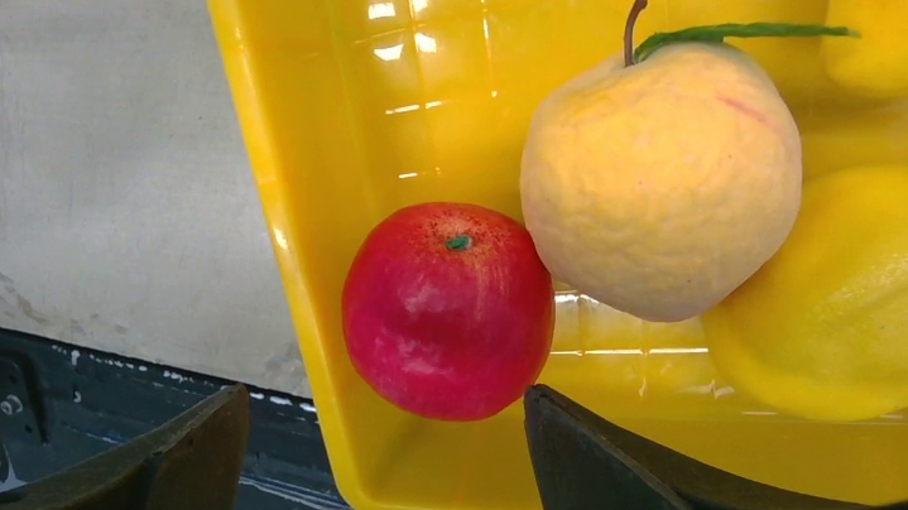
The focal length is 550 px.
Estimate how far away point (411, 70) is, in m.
0.21
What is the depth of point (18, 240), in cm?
32.0
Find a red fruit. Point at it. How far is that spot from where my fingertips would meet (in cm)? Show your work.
Where the fingertips would meet: at (385, 408), depth: about 14.8 cm
Red fruit: at (447, 293), depth: about 16.9 cm
Forward = object depth - fingertip depth = 16.9 - 14.8 = 2.1 cm
Right of the fingertips: about 1.9 cm
Down from the fingertips: about -3.1 cm
Total distance = sqrt(forward^2 + right^2 + down^2) = sqrt(2.1^2 + 1.9^2 + (-3.1)^2) = 4.2 cm
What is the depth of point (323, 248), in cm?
20.3
